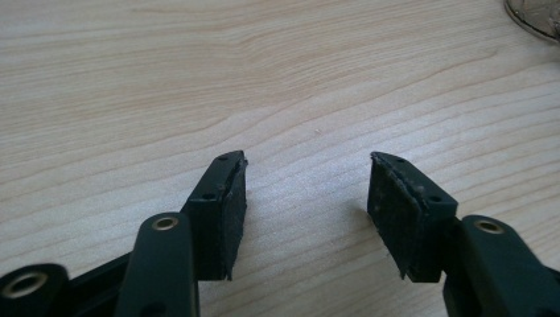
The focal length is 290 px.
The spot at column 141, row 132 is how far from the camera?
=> 4.9 in
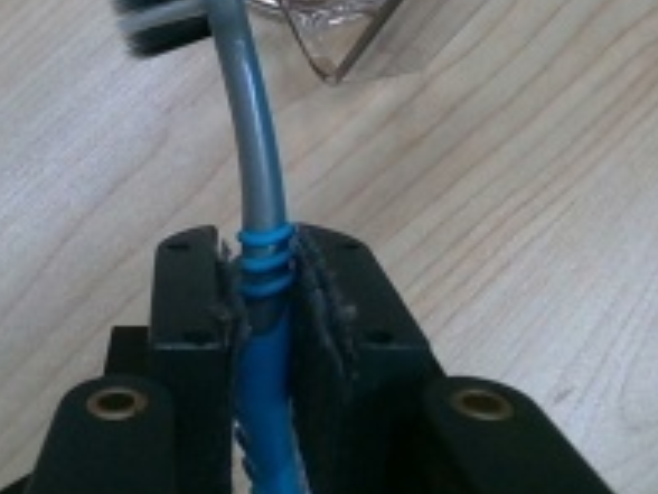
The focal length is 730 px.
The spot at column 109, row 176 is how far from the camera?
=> 7.1 in
